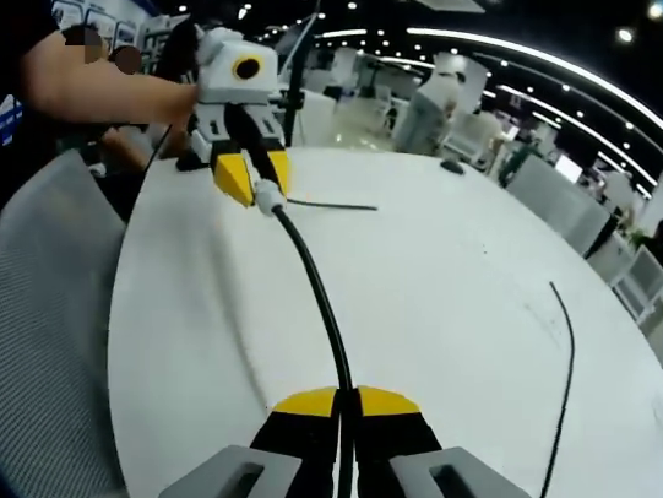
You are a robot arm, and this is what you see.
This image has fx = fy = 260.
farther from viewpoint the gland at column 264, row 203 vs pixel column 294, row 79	Pixel column 294, row 79.
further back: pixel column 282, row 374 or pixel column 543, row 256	Pixel column 543, row 256.
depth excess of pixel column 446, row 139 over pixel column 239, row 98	2.909 metres.
